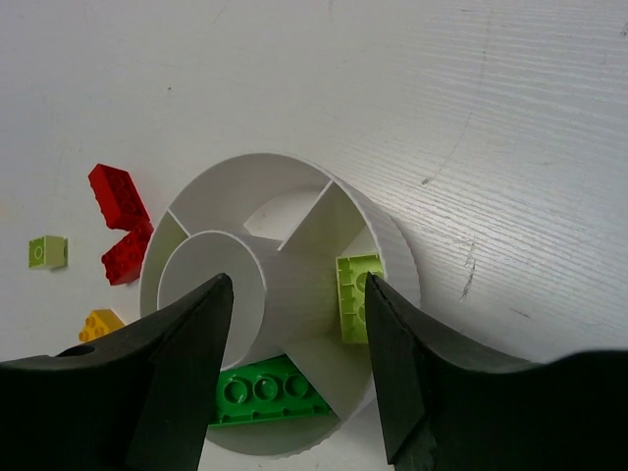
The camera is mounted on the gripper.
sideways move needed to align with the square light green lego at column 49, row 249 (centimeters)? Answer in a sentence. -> I need to move sideways to line up with the square light green lego at column 49, row 249, and the move is 27.2 centimeters to the left.
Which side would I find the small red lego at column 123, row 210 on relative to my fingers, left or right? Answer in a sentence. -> Relative to the end effector, the small red lego at column 123, row 210 falls on the left.
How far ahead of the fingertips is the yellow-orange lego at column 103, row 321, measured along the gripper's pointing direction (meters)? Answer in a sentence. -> Moving straight along its axis, the tool tip reaches the level of the yellow-orange lego at column 103, row 321 after 0.082 meters.
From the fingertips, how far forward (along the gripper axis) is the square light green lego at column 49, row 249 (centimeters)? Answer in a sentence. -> Moving straight along its axis, the tool tip reaches the level of the square light green lego at column 49, row 249 after 16.1 centimeters.
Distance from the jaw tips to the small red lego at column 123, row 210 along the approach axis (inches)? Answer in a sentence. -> The forward distance from the fingertips along the approach axis to the small red lego at column 123, row 210 is 6.1 inches.
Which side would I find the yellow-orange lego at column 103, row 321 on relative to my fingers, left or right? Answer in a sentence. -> With respect to the fingers, the yellow-orange lego at column 103, row 321 is located on the left.
